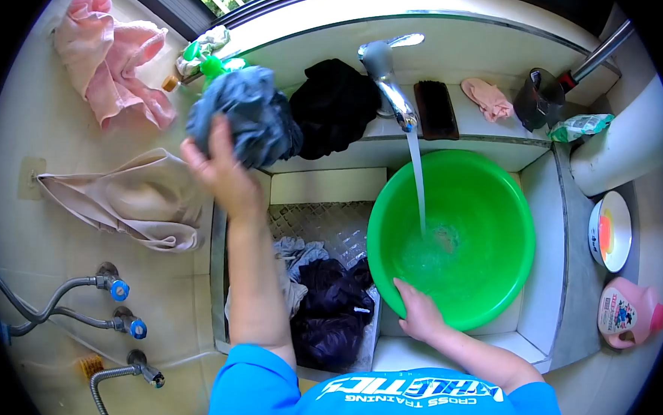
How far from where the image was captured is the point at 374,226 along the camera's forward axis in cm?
44.8

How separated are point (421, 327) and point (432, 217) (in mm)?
267

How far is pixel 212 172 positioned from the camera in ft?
0.717

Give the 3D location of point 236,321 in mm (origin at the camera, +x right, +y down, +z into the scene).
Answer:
(-123, 147, 254)

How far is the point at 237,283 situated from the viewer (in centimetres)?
25.2

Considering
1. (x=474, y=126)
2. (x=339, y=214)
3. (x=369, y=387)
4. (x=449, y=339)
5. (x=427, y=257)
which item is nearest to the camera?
(x=369, y=387)

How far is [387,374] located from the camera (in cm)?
22.5

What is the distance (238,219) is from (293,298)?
0.660ft

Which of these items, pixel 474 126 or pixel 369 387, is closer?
pixel 369 387

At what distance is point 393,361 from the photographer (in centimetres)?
38.2

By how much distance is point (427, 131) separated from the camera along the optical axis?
367 mm

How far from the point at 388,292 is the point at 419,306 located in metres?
0.072

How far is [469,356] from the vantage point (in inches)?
10.58

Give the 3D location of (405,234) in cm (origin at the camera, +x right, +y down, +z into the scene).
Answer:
(17.9, 6.6, 53.8)

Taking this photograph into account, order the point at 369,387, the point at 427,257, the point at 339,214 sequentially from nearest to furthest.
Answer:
1. the point at 369,387
2. the point at 427,257
3. the point at 339,214

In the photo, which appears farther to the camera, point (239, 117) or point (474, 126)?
point (474, 126)

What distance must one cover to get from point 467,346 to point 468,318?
198 millimetres

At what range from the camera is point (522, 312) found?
0.416 meters

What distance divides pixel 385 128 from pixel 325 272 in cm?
30.2

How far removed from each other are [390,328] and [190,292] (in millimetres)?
495

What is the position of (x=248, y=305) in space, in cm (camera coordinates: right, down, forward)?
(-10.3, 11.9, 25.2)

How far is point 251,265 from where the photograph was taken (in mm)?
250

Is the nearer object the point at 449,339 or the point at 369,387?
the point at 369,387
